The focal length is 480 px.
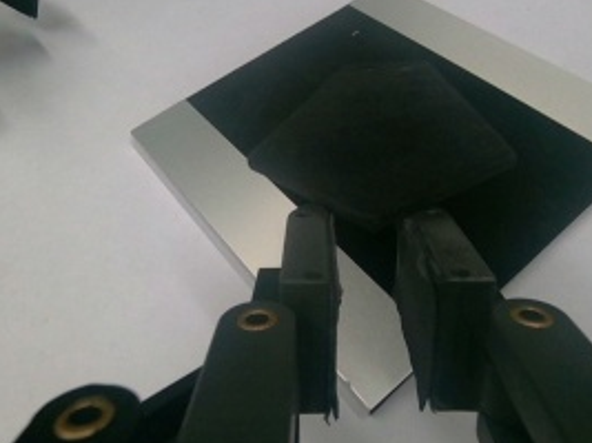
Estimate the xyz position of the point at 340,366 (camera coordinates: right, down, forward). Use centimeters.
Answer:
(1.4, 4.5, 15.0)

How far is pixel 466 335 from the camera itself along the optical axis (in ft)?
0.238

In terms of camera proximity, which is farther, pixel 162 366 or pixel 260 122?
pixel 260 122

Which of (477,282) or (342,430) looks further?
(342,430)

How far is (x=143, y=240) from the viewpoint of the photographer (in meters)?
0.189

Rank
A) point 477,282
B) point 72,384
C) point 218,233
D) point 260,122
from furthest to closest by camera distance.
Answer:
point 260,122 → point 218,233 → point 72,384 → point 477,282

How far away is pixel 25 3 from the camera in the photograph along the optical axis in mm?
262

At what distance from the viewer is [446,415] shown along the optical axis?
0.138m

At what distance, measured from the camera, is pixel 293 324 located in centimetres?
6.8

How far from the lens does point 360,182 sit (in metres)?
0.184

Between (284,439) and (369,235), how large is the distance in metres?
0.128

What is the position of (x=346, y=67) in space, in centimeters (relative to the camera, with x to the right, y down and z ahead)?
(2.4, -7.3, 22.4)

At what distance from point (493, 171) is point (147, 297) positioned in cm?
13.6

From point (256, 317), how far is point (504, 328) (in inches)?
1.38

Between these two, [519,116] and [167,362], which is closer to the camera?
[167,362]

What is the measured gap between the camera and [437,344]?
73mm

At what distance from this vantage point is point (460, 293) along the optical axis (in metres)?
0.071

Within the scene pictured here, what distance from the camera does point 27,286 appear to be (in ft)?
0.605

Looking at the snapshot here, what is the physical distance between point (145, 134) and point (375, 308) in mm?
132

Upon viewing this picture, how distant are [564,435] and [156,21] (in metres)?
0.282

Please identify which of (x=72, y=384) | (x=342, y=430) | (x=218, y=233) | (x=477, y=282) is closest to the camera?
(x=477, y=282)

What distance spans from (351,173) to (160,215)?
0.077 meters

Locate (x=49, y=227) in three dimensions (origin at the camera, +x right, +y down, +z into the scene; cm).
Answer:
(-9.9, 0.2, 19.9)
